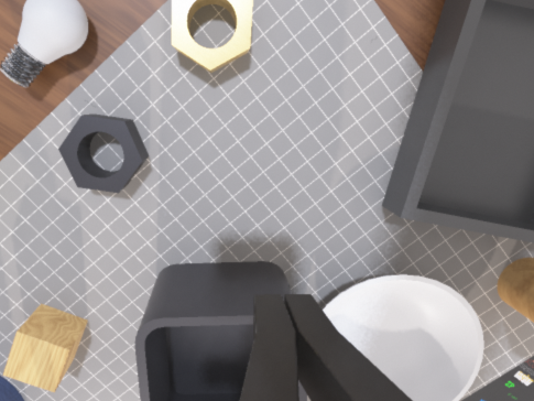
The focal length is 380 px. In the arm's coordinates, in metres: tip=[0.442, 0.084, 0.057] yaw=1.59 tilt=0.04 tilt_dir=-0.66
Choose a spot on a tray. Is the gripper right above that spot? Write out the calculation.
Tray: at (492, 112)
Going straight down, the gripper lands at: (256, 226)
Offset right in the image ≈ 0.129 m
Offset up in the image ≈ 0.067 m
Image right, in the arm's axes = (cos(yaw), sin(yaw)) = (cos(1.59), sin(1.59)) = (-0.019, 1.000)
Image up, in the arm's axes = (-sin(yaw), cos(yaw)) = (-1.000, -0.019)
Move = offset right × image right + offset up × image up = 0.129 × (-0.019, 1.000) + 0.067 × (-1.000, -0.019) = (-0.069, 0.128) m
Target = tip + move = (0.442, 0.084) + (-0.069, 0.128) = (0.373, 0.212) m
Distance to move = √((-0.069)² + 0.128²) = 0.145 m
Lined up (within 0.02 m)? 0.145 ≥ 0.02, so no
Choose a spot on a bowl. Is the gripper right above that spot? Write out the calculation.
Bowl: at (413, 336)
Going straight down, the gripper lands at: (256, 226)
Offset right in the image ≈ 0.102 m
Offset up in the image ≈ -0.074 m
Image right, in the arm's axes = (cos(yaw), sin(yaw)) = (cos(1.59), sin(1.59)) = (-0.019, 1.000)
Image up, in the arm's axes = (-sin(yaw), cos(yaw)) = (-1.000, -0.019)
Move = offset right × image right + offset up × image up = 0.102 × (-0.019, 1.000) + (-0.074) × (-1.000, -0.019) = (0.072, 0.103) m
Target = tip + move = (0.442, 0.084) + (0.072, 0.103) = (0.514, 0.187) m
Distance to move = √(0.072² + 0.103²) = 0.126 m
Lined up (within 0.02 m)? 0.126 ≥ 0.02, so no
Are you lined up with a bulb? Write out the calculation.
Bulb: at (45, 34)
Going straight down, the gripper lands at: (256, 226)
Offset right in the image ≈ -0.104 m
Offset up in the image ≈ 0.105 m
Image right, in the arm's axes = (cos(yaw), sin(yaw)) = (cos(1.59), sin(1.59)) = (-0.019, 1.000)
Image up, in the arm's axes = (-sin(yaw), cos(yaw)) = (-1.000, -0.019)
Move = offset right × image right + offset up × image up = -0.104 × (-0.019, 1.000) + 0.105 × (-1.000, -0.019) = (-0.103, -0.106) m
Target = tip + move = (0.442, 0.084) + (-0.103, -0.106) = (0.339, -0.022) m
Distance to move = √((-0.103)² + (-0.106)²) = 0.148 m
Lined up (within 0.02 m)? 0.148 ≥ 0.02, so no
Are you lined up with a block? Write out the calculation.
Block: at (44, 347)
Going straight down, the gripper lands at: (256, 226)
Offset right in the image ≈ -0.123 m
Offset up in the image ≈ -0.062 m
Image right, in the arm's axes = (cos(yaw), sin(yaw)) = (cos(1.59), sin(1.59)) = (-0.019, 1.000)
Image up, in the arm's axes = (-sin(yaw), cos(yaw)) = (-1.000, -0.019)
Move = offset right × image right + offset up × image up = -0.123 × (-0.019, 1.000) + (-0.062) × (-1.000, -0.019) = (0.064, -0.122) m
Target = tip + move = (0.442, 0.084) + (0.064, -0.122) = (0.506, -0.038) m
Distance to move = √(0.064² + (-0.122)²) = 0.138 m
Lined up (within 0.02 m)? 0.138 ≥ 0.02, so no
